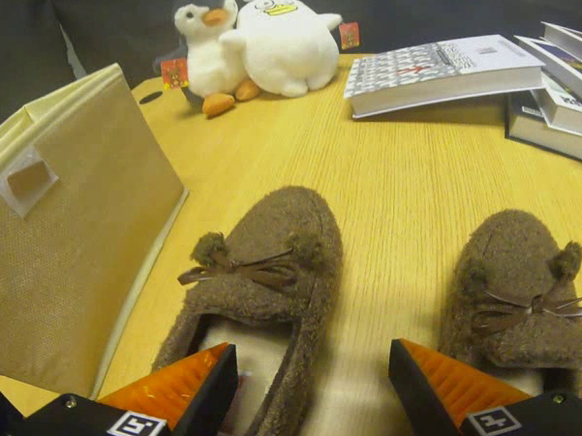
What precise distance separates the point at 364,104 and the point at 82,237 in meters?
0.328

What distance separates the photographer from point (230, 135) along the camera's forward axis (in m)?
0.409

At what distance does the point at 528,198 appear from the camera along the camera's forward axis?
238 millimetres

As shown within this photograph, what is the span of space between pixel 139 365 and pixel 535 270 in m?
0.291

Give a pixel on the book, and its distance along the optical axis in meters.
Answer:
[444, 73], 0.295 meters

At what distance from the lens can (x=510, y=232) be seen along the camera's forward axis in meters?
0.158

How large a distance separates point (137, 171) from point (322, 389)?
25.2 centimetres

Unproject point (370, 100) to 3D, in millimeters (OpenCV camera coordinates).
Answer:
(90, -159, 339)

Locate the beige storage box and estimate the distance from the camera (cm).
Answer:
(50,252), 17.5 cm

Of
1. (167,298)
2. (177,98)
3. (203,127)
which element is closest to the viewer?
(167,298)

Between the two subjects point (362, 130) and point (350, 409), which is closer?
point (350, 409)

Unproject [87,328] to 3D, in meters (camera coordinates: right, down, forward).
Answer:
(-0.167, 0.100, 0.204)

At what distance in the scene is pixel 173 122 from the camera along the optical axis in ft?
1.602

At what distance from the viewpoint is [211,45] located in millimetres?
388

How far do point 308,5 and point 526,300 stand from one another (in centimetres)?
77.3

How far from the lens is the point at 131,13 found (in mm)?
623

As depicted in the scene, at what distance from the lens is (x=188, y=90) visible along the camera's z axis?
432 millimetres

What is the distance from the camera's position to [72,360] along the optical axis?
180 millimetres

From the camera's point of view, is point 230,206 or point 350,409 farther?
point 230,206
